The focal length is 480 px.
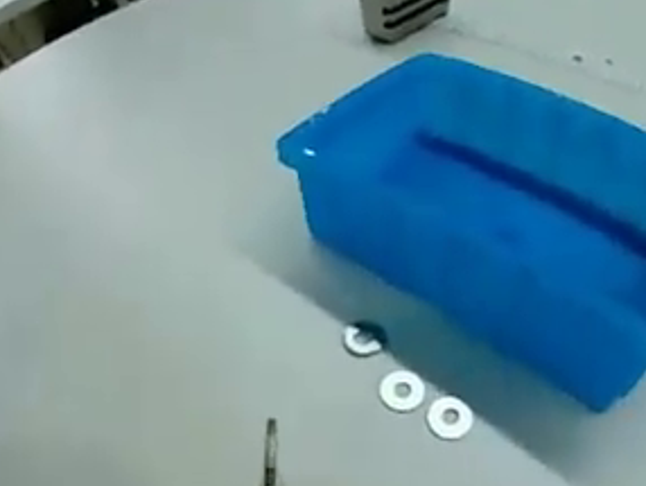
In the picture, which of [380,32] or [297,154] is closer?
[297,154]

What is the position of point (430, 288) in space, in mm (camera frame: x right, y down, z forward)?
(41, 17, 179)

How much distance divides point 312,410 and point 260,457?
25 millimetres

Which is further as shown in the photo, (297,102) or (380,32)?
(380,32)

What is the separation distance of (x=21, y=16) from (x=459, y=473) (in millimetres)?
2792

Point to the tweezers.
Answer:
(267,466)

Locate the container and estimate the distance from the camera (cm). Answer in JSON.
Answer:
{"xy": [511, 218], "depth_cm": 21.7}

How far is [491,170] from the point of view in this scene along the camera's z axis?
24.1cm

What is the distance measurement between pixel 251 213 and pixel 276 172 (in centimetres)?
3.5

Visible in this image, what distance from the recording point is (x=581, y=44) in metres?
0.378

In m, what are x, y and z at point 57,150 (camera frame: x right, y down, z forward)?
(-0.205, -0.077, 0.329)

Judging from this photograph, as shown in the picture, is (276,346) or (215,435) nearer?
(215,435)

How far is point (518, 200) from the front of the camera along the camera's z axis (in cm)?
22.6

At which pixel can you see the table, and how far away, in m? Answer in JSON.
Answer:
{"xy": [62, 276], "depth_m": 0.224}

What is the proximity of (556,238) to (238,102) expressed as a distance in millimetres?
234

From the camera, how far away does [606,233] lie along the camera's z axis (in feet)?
0.668

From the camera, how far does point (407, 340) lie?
179 mm

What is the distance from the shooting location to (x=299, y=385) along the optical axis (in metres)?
0.170

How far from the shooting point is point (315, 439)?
154 millimetres

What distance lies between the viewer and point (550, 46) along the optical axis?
1.224 ft
